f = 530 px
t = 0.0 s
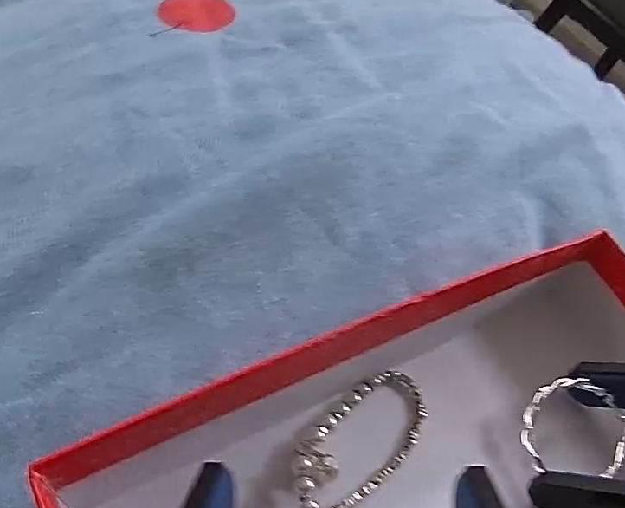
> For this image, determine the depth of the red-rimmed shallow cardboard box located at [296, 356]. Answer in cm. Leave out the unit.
12.2
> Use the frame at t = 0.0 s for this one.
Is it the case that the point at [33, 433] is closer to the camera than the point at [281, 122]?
Yes.
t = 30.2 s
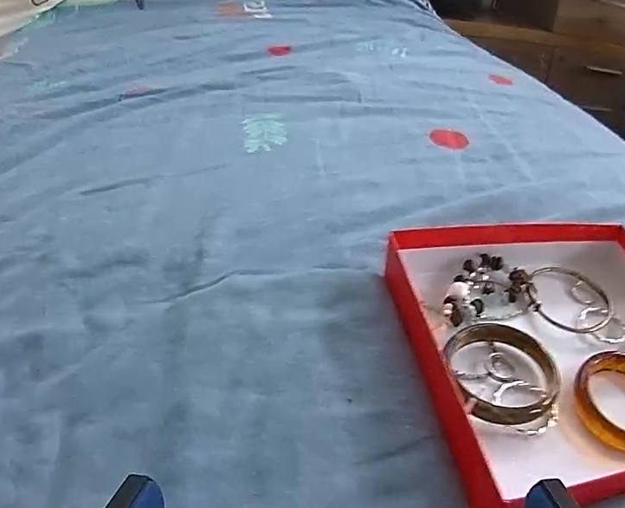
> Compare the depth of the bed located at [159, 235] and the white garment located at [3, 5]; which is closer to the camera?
bed
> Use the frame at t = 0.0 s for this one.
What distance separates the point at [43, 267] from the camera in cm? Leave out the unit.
15.5
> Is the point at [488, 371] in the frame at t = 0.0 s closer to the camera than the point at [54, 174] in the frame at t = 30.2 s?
Yes.
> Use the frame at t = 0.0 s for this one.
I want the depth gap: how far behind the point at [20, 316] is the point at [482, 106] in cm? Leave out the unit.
12.0
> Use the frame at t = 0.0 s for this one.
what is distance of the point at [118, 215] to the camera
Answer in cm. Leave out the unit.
17.5
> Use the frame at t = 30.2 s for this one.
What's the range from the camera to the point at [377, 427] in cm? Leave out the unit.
27.0
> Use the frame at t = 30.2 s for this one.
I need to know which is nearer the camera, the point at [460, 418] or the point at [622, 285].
point at [460, 418]
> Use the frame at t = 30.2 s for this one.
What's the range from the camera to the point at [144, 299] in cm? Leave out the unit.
34.9
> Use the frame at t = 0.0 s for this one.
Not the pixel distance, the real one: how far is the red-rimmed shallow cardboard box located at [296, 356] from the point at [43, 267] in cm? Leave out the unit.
9.1
